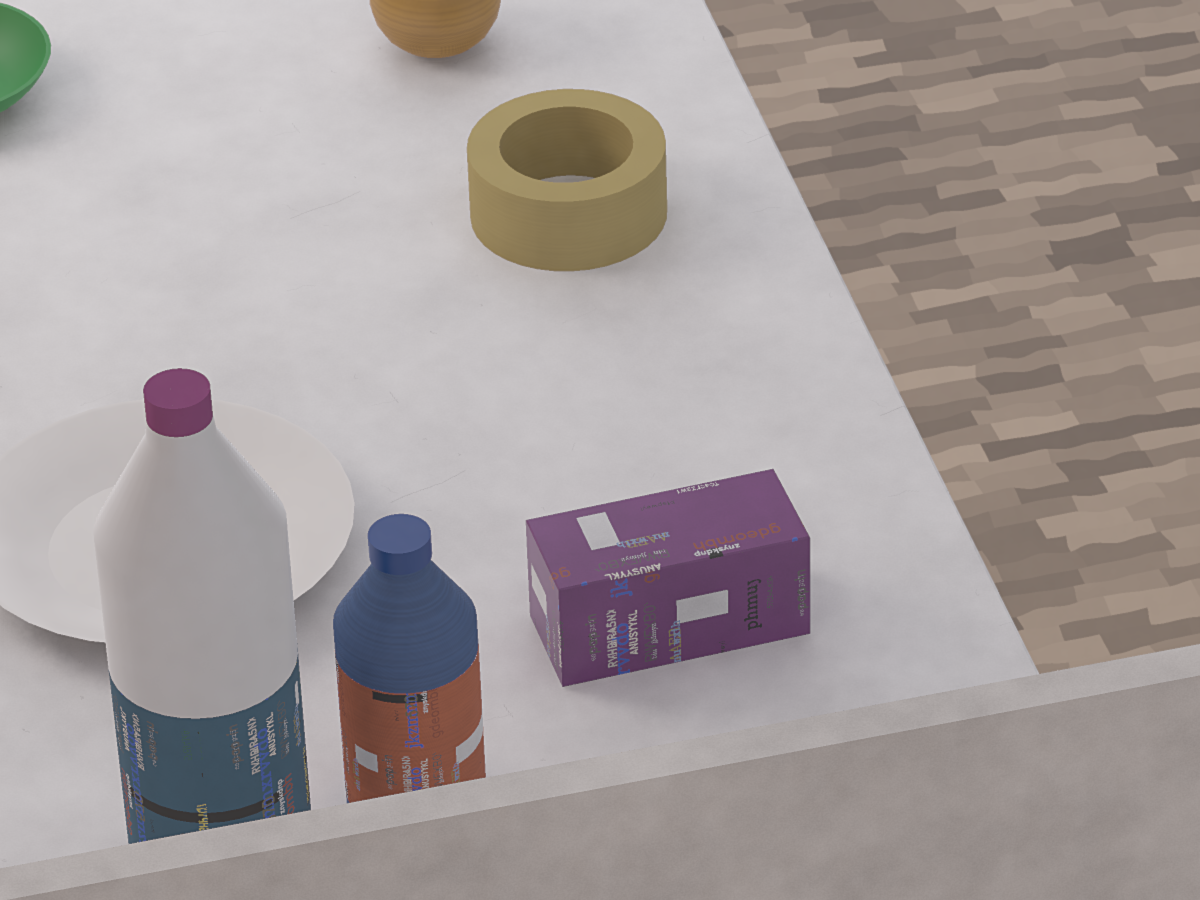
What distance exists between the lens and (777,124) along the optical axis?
4.48 metres

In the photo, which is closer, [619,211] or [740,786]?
[740,786]

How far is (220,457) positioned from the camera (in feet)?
7.37

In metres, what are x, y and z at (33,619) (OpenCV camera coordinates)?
(-0.289, 0.086, 2.561)

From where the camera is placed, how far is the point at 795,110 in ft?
14.74

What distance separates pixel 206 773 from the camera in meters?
2.32

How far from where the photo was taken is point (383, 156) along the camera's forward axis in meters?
2.92

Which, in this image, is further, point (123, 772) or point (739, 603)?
point (739, 603)

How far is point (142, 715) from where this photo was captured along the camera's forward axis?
230.6 centimetres

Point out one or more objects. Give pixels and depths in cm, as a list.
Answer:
- bottle [407,670]: 237.6 cm

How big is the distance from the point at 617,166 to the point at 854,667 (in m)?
0.45

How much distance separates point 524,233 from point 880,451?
261mm

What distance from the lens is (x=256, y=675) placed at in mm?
2293

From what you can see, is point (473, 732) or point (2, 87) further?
point (2, 87)

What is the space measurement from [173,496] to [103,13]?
86.5 cm

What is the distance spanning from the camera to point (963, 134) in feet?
14.62

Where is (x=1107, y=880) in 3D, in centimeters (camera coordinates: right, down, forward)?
(22.8, 19.3, 225.5)

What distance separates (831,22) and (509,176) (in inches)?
71.70
